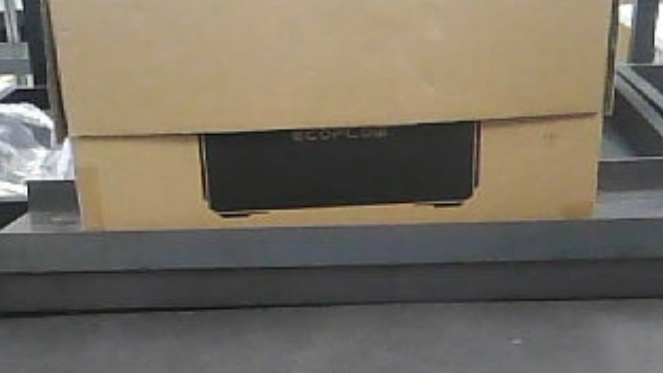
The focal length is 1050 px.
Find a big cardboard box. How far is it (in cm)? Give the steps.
Position in the image: (367, 77)
Edge pixels: (56, 85), (610, 70)
Span in the image = √((610 - 56)² + (85 - 70)²) = 554 px
True span ≈ 45.2 cm
Distance = focal length · true span / span in the image = 1050 · 45.2 / 554 = 85.7 cm
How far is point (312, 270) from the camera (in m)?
0.910
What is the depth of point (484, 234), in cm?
88.8
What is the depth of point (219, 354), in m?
0.854
